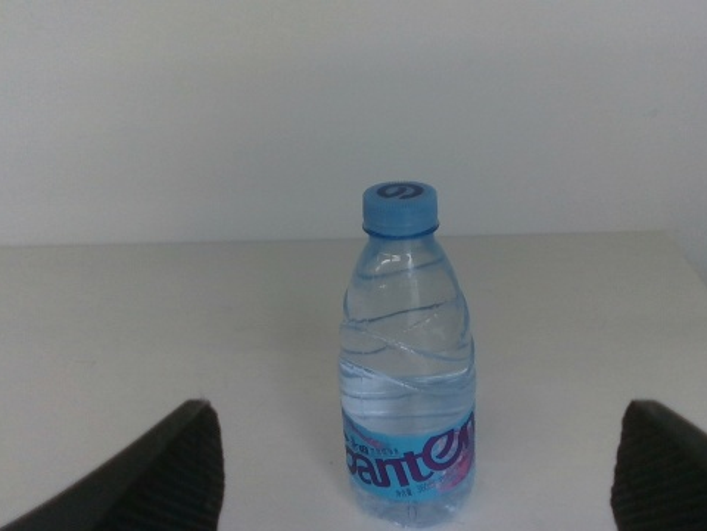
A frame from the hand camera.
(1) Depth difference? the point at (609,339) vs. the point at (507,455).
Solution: Roughly 3.8 inches
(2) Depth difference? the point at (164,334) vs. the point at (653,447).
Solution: Roughly 16.0 inches
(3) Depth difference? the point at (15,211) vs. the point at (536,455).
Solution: Roughly 12.5 inches
